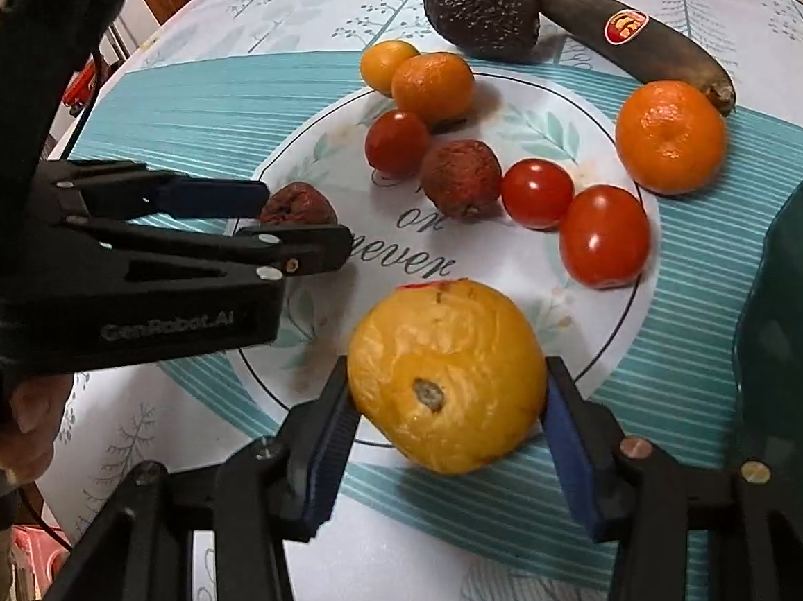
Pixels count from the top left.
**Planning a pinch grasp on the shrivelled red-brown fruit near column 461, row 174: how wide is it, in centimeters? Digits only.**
3.0

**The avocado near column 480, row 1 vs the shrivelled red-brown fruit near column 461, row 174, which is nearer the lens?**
shrivelled red-brown fruit

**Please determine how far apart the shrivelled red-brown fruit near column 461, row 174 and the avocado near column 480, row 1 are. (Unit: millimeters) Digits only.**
109

